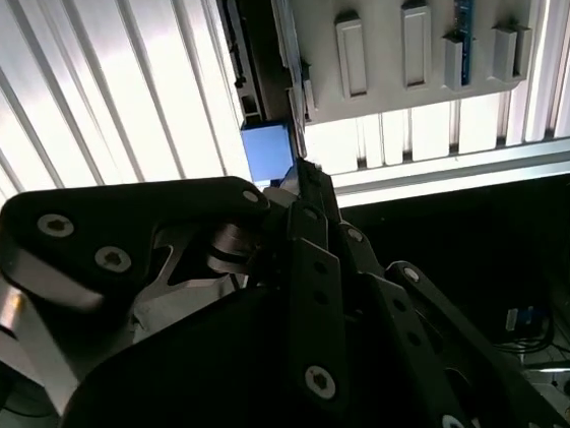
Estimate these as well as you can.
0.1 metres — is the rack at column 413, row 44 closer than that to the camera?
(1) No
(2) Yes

1

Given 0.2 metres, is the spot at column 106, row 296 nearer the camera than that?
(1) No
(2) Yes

2

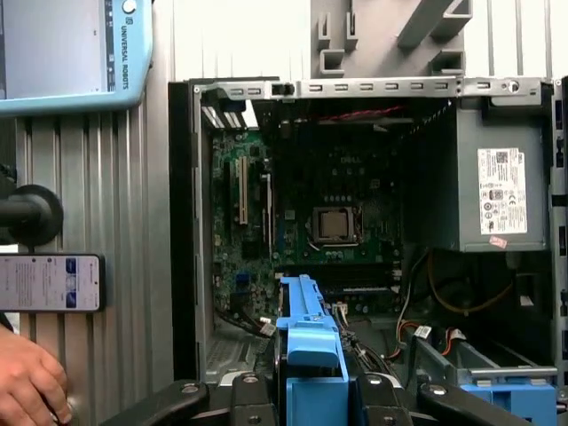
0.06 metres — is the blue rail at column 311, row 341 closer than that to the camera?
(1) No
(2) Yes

1

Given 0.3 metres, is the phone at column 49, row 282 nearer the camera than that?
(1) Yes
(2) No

2

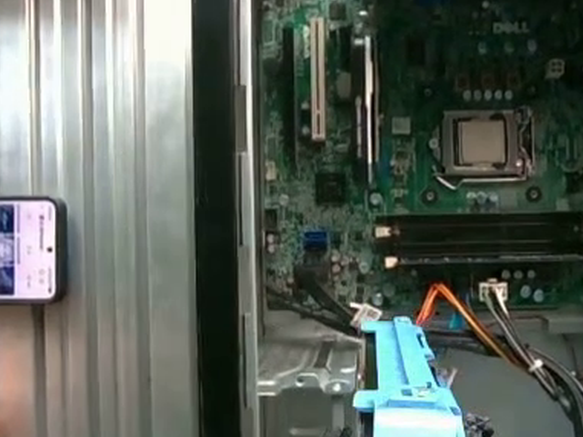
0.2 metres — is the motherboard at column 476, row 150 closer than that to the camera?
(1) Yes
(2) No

2

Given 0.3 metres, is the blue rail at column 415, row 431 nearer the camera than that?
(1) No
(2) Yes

2

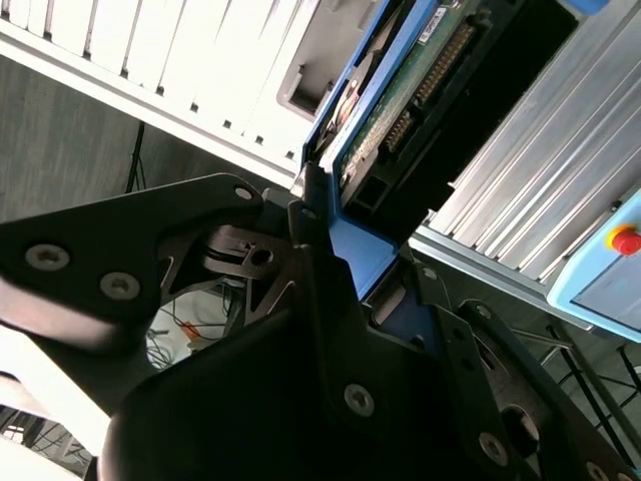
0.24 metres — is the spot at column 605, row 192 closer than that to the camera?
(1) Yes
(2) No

2

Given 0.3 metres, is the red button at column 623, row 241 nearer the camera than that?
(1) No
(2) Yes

1

